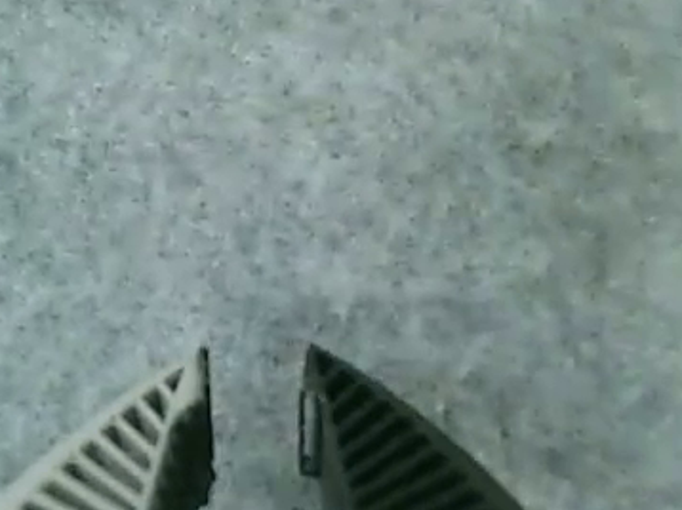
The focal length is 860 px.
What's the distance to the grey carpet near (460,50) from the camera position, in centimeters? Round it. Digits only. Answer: 15
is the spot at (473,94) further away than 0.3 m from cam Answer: no
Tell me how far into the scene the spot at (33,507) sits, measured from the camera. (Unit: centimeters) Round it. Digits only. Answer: 9
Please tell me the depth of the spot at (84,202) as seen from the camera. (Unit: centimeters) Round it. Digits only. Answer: 14
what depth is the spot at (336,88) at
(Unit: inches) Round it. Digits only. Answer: 6
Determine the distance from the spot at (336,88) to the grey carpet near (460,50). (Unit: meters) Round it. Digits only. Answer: 0.02
